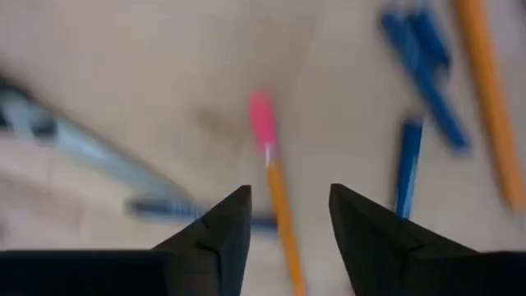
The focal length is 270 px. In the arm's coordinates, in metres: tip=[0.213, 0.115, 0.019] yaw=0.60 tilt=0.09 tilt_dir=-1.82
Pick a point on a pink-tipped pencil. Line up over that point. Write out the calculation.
Pink-tipped pencil: pixel (275, 185)
Going straight down, the gripper lands at: (288, 160)
Error right in the image ≈ -0.007 m
Error up in the image ≈ -0.015 m
Image right, in the arm's axes = (cos(yaw), sin(yaw)) = (cos(0.60), sin(0.60)) = (0.825, 0.565)
Image up, in the arm's axes = (-sin(yaw), cos(yaw)) = (-0.565, 0.825)
Move = error right * image right + error up * image up = -0.007 * (0.825, 0.565) + (-0.015) * (-0.565, 0.825) = (0.003, -0.016) m
Target = tip + move = (0.213, 0.115) + (0.003, -0.016) = (0.216, 0.099) m
Length of the move = sqrt(0.003^2 + (-0.016)^2) = 0.016 m
Lined up before moving (within 0.02 m)? 0.016 < 0.02, so yes
